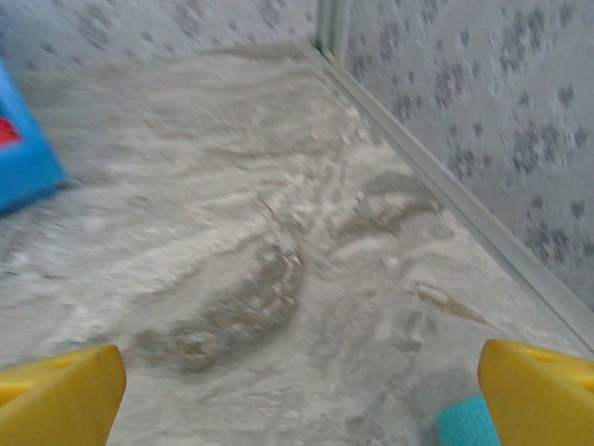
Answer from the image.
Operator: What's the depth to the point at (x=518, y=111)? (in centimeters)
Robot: 30.0
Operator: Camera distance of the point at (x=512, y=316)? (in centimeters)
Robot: 23.1
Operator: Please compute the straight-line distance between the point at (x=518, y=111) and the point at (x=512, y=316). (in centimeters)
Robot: 17.4
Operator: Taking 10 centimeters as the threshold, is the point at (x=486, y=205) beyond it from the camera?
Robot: yes
